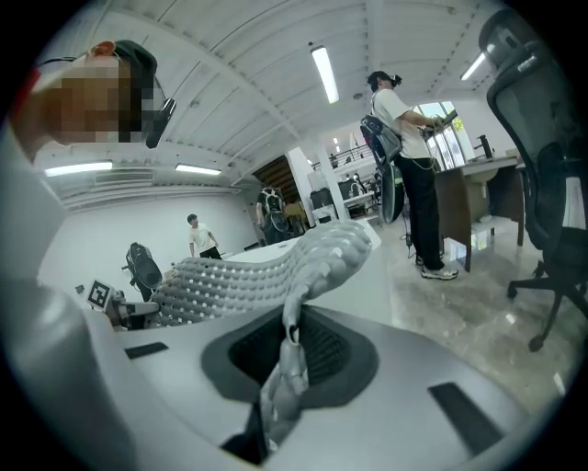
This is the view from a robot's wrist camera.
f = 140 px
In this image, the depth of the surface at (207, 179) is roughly 394 centimeters.
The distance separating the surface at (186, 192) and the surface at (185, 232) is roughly 115 centimeters.
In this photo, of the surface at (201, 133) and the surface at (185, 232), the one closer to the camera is the surface at (201, 133).
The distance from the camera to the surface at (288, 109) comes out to 237 centimeters.
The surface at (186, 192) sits 329 centimeters from the camera.
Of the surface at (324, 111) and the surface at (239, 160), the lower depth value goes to the surface at (324, 111).
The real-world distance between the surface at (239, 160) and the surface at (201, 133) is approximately 168 centimeters.
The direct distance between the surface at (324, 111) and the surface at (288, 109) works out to 101 centimeters.
